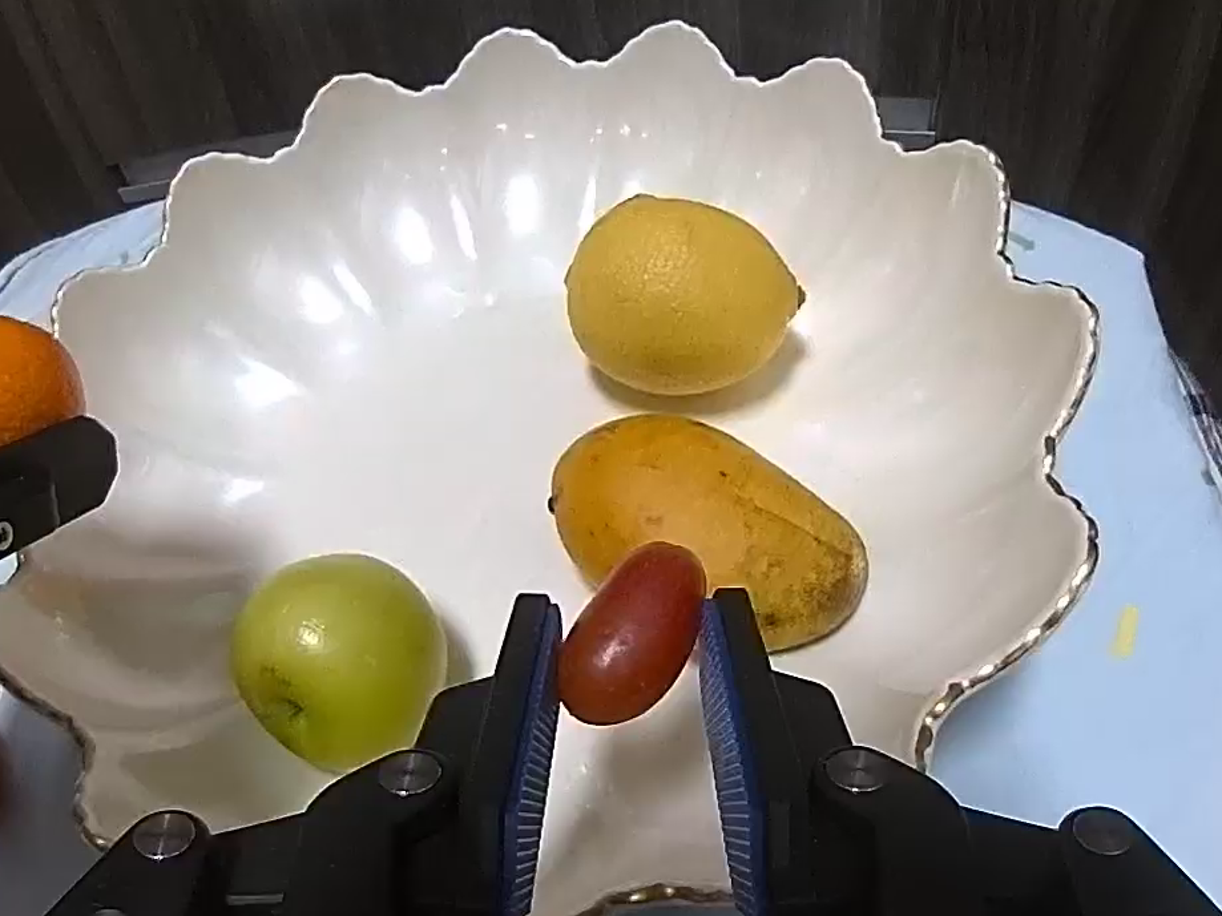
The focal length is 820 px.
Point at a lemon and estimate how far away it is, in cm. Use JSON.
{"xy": [678, 294], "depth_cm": 20.6}
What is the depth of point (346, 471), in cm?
23.8
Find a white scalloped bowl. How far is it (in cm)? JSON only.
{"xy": [299, 337], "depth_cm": 26.6}
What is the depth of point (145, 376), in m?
0.228
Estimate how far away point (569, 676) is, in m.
0.111
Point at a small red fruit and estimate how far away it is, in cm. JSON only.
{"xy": [634, 632], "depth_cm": 11.2}
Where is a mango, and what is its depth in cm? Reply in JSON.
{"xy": [725, 503], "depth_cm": 17.6}
